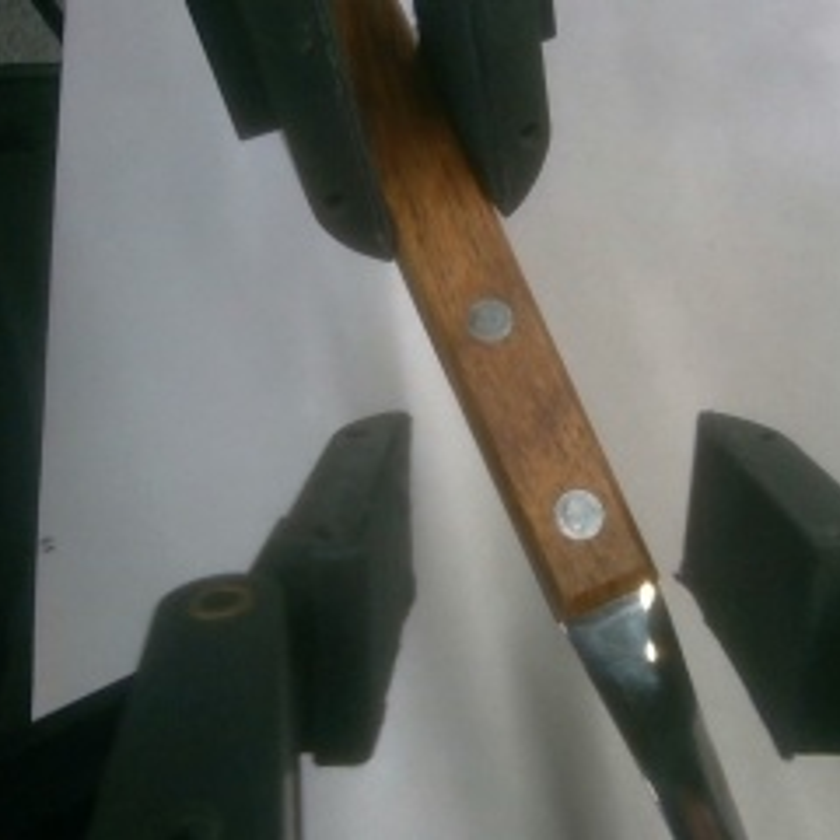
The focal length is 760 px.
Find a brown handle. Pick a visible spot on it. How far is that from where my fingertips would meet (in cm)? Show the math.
Where the fingertips would meet: pixel (541, 465), depth ≈ 11.2 cm
Brown handle: pixel (460, 267), depth ≈ 9.6 cm
Forward = object depth − fingertip depth = 9.6 − 11.2 = -1.6 cm
Right of the fingertips ≈ -1.2 cm
Down from the fingertips ≈ -2.6 cm
Distance = √(forward² + right² + down²) = √((-1.6)² + (-1.2)² + (-2.6)²) = 3.3 cm
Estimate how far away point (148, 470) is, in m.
0.149
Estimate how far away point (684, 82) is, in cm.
18.4
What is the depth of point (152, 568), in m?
0.144
